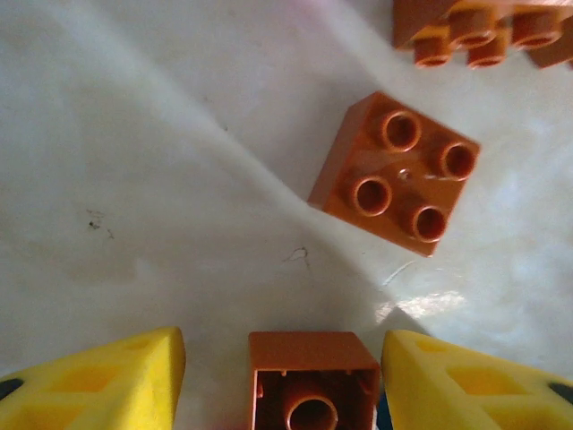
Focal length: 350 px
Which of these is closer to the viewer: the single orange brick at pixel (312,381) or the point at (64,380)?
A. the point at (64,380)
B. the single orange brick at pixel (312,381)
A
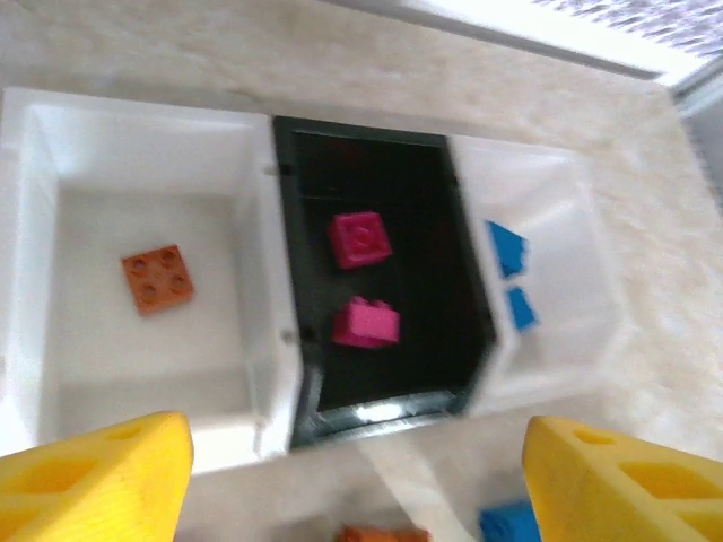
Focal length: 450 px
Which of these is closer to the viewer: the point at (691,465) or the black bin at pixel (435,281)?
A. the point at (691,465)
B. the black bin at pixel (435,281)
A
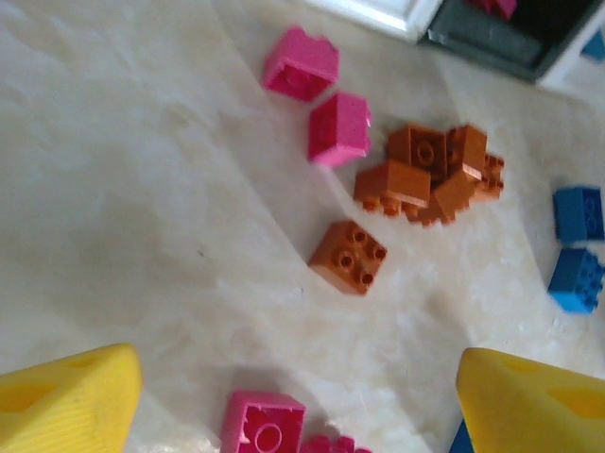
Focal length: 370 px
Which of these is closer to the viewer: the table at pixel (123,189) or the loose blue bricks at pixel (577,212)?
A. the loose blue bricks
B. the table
B
